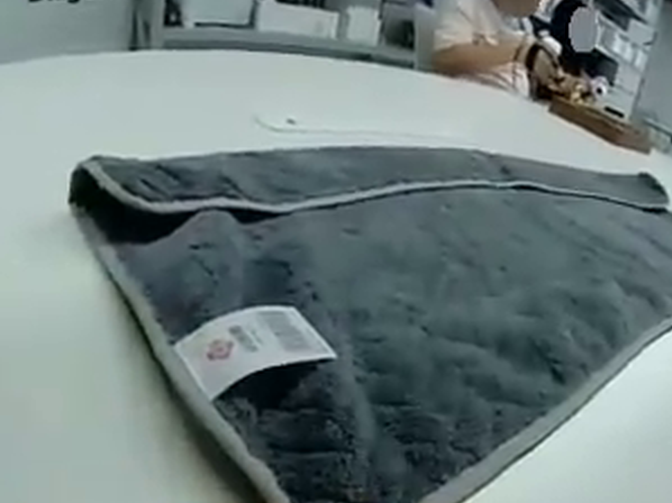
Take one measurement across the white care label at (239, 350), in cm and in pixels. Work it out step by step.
Real size ≈ 4.5 cm
Edges: (187, 368), (311, 326)
Size in pixels = √((311 − 187)² + (368 − 326)²) = 131 px
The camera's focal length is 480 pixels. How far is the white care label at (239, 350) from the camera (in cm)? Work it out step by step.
Depth = focal length × real size ÷ size in pixels = 480 × 4.5 ÷ 131 = 16.5 cm
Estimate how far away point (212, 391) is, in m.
0.148
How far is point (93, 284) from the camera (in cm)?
21.0
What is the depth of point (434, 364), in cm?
17.9
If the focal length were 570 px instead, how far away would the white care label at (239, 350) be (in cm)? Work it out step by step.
Depth = focal length × real size ÷ size in pixels = 570 × 4.5 ÷ 131 = 19.6 cm
